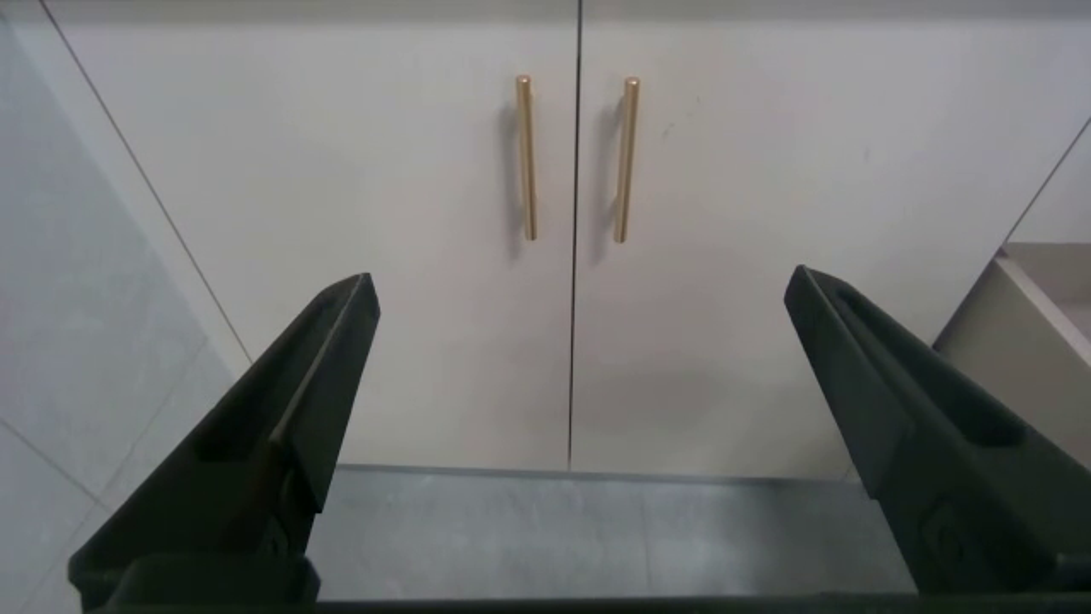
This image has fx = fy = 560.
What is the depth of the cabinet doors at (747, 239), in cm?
49.5
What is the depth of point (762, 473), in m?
0.78
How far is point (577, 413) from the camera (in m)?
0.70
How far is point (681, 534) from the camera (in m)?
0.85
